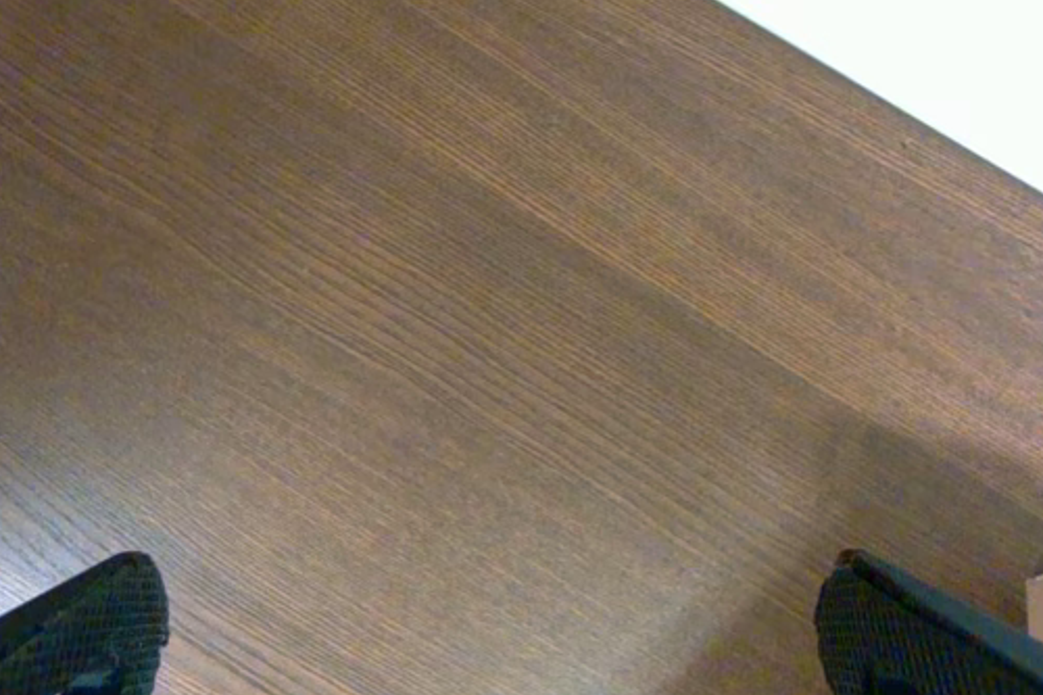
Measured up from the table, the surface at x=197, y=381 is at 0.000 m.
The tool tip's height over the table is 0.246 m.
